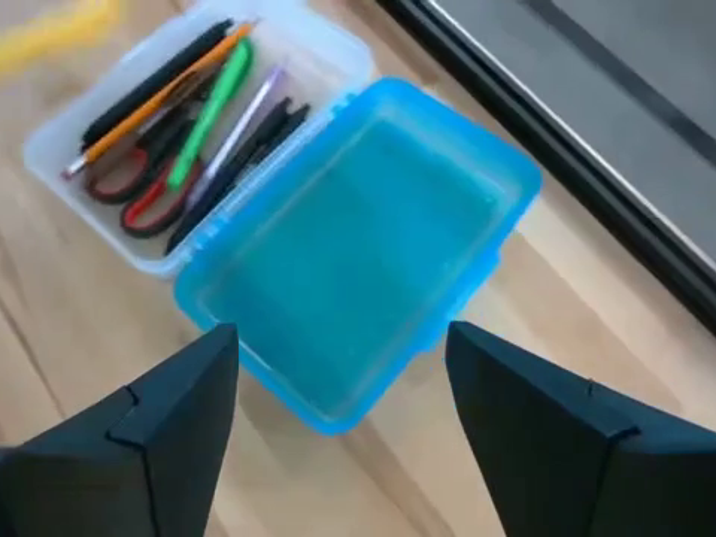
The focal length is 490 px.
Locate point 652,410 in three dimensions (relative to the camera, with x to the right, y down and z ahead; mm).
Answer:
(41, 20, 72)

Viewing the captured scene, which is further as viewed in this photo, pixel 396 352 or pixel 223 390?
pixel 396 352

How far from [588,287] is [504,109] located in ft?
0.471

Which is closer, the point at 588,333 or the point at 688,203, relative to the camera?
the point at 588,333

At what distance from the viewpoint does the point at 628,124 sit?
111.4cm

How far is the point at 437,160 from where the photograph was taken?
356mm

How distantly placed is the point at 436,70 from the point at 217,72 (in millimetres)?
171

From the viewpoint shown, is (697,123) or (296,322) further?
(697,123)

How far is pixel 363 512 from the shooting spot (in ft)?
0.905

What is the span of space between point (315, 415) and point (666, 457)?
237 millimetres

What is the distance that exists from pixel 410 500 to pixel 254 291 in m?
0.156

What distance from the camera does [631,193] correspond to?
0.360m

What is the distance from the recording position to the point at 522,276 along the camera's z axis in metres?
0.340

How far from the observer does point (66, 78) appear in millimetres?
347

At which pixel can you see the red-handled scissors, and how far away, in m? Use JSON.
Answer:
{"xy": [124, 191], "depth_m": 0.308}

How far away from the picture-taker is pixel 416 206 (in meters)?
0.342

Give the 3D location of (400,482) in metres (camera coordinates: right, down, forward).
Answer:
(0.024, 0.125, 0.285)

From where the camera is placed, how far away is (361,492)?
0.919 feet
